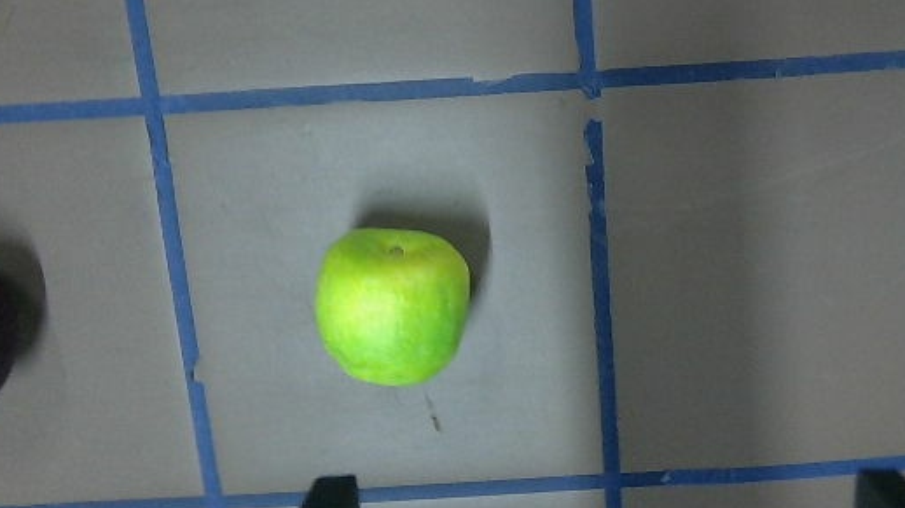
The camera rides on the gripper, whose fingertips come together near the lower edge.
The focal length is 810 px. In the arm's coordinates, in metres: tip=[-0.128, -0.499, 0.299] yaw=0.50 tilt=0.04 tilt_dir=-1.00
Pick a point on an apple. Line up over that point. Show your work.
Apple: pixel (392, 285)
Going straight down, the gripper lands at: (563, 216)
Offset right in the picture ≈ -0.084 m
Offset up in the picture ≈ -0.019 m
Picture right, in the arm's axes = (cos(yaw), sin(yaw)) = (cos(0.50), sin(0.50)) = (0.878, 0.479)
Picture up, in the arm's axes = (-sin(yaw), cos(yaw)) = (-0.479, 0.878)
Move = offset right × picture right + offset up × picture up = -0.084 × (0.878, 0.479) + (-0.019) × (-0.479, 0.878) = (-0.065, -0.057) m
Target = tip + move = (-0.128, -0.499) + (-0.065, -0.057) = (-0.193, -0.556) m
Distance to move = √((-0.065)² + (-0.057)²) = 0.086 m
Lined up already (within 0.02 m)? 0.086 ≥ 0.02, so no
